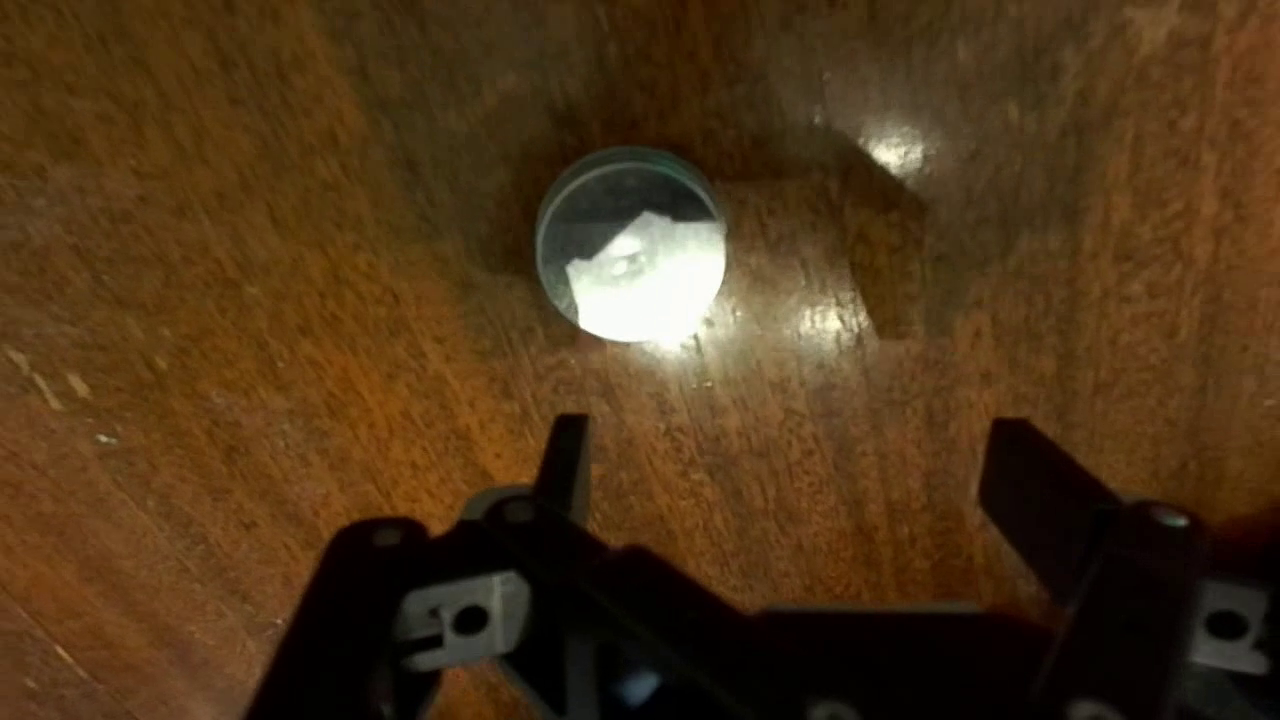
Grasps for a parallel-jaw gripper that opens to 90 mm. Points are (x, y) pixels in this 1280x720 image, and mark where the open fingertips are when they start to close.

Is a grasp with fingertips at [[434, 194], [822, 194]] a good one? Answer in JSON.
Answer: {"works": true}

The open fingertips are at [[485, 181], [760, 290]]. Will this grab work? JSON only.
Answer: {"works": true}

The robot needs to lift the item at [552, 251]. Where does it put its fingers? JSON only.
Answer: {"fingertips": [[494, 245], [766, 229]]}

